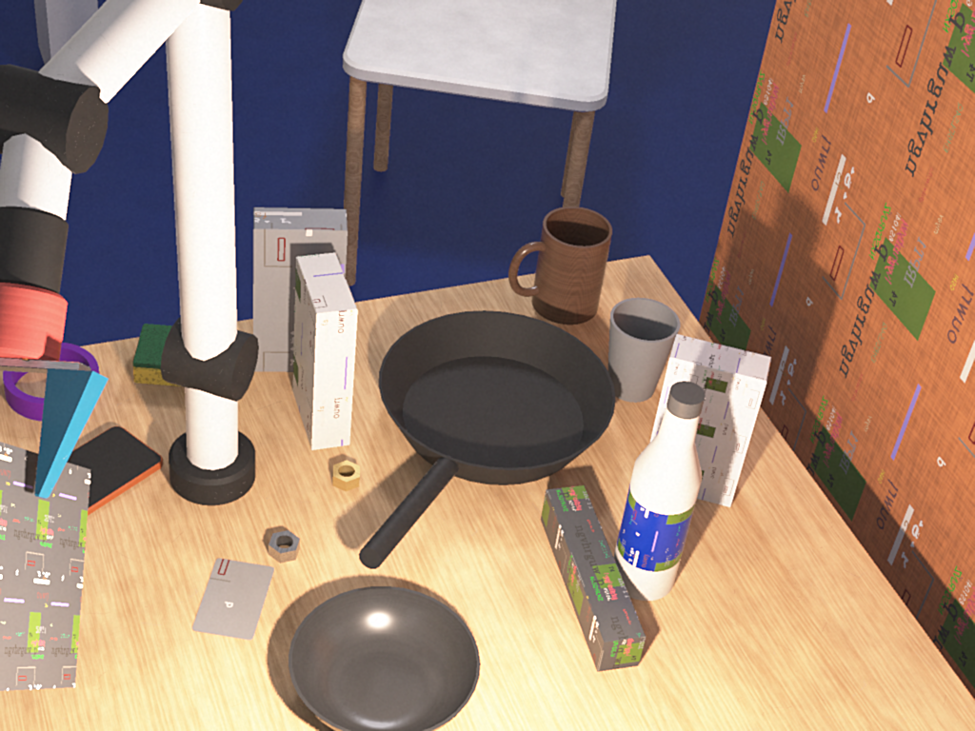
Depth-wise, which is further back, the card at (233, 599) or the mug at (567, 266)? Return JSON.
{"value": "mug"}
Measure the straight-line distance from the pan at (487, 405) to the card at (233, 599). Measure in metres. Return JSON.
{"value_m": 0.36}
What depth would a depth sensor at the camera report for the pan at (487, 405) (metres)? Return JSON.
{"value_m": 1.61}
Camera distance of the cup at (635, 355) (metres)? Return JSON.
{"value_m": 1.59}
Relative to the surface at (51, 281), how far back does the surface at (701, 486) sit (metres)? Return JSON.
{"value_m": 0.47}
